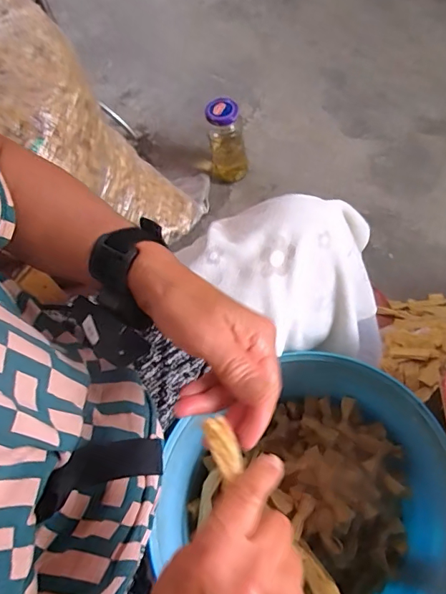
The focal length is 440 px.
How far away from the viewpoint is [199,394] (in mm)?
317

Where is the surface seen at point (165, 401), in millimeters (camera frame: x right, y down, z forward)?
(-55, 107, 441)

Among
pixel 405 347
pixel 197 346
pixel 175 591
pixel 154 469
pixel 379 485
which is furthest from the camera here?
pixel 405 347

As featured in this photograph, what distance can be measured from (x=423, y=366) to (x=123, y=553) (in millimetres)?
587

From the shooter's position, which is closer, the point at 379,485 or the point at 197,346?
the point at 197,346

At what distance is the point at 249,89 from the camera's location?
1.346 m

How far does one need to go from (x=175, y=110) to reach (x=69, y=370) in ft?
3.768

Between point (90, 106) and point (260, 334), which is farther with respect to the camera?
point (90, 106)

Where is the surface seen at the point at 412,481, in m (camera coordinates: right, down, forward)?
(0.237, 0.231, 0.496)

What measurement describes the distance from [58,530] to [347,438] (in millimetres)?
327

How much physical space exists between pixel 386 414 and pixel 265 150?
889 mm

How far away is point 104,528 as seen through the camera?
328mm

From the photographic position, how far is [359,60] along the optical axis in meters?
1.343

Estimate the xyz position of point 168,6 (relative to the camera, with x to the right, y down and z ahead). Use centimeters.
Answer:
(-16.8, -98.3, 166.3)

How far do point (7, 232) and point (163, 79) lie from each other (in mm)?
1197

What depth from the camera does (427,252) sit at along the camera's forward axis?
3.052ft

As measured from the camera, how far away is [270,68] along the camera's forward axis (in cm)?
139.1

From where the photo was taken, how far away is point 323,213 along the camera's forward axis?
43.7 centimetres

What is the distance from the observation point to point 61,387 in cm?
33.4

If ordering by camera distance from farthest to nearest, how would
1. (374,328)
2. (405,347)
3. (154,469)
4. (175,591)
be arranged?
(405,347)
(374,328)
(154,469)
(175,591)

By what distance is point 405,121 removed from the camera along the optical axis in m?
1.159

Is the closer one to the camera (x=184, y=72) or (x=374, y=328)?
(x=374, y=328)

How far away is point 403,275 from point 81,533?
792mm
